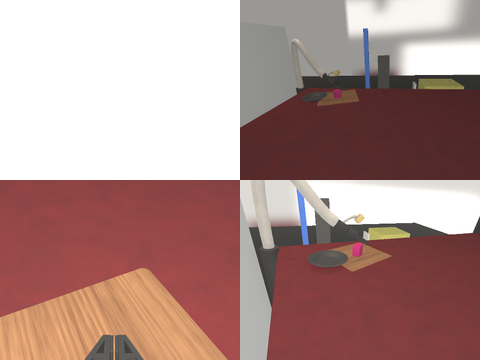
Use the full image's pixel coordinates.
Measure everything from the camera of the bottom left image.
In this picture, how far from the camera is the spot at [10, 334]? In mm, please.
Approx. 173 millimetres

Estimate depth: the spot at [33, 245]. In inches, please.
Approx. 10.3 inches

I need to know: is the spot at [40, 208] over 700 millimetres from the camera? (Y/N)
N

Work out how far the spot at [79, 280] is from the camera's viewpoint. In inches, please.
Approx. 8.9 inches

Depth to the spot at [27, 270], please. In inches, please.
Approx. 9.0 inches

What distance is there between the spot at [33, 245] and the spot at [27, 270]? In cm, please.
Approx. 5.0 centimetres

